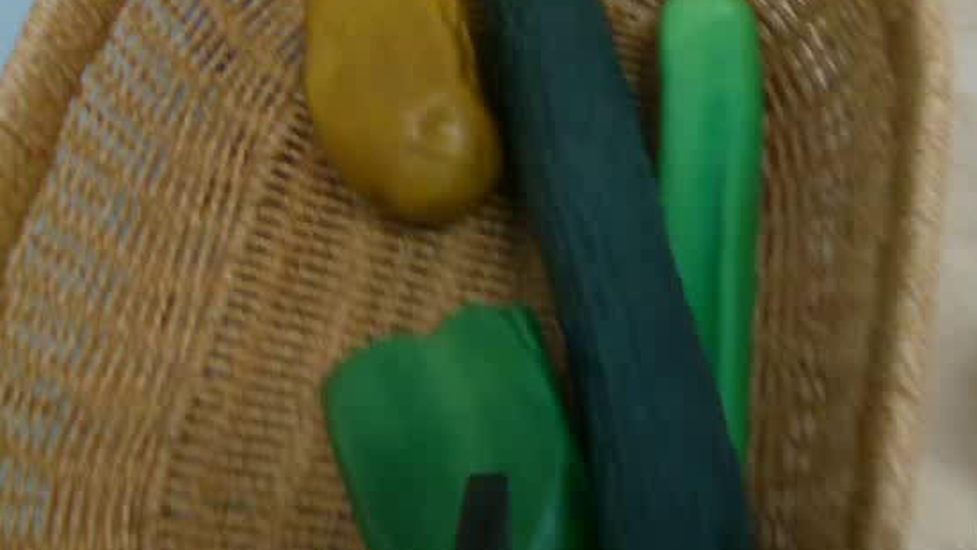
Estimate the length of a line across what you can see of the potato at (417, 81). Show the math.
Actual span ≈ 5.3 cm
Edges: (309, 109), (476, 66)
Span in pixels = sqrt((476 - 309)^2 + (109 - 66)^2) = 172 px
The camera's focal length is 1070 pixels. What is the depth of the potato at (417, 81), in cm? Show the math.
Depth = focal length * actual span / span in pixels = 1070 * 5.3 / 172 = 33.0 cm
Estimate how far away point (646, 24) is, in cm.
36.4
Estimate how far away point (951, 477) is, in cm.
34.1
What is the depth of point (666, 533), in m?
0.249
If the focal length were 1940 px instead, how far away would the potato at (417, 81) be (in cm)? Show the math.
Depth = focal length * actual span / span in pixels = 1940 * 5.3 / 172 = 59.8 cm
